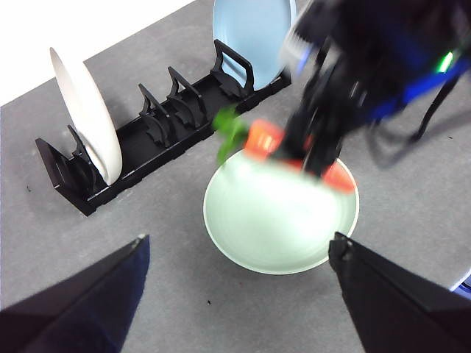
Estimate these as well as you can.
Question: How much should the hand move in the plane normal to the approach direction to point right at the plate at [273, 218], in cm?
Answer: The gripper should go 4.4 cm right and 13.6 cm down.

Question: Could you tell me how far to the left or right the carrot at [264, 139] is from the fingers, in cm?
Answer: Roughly 2.0 cm right for the carrot at [264, 139].

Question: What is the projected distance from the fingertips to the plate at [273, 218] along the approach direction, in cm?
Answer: Roughly 28.5 cm.

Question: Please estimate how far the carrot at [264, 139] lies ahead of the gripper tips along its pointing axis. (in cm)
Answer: Looks like 16.4 cm.

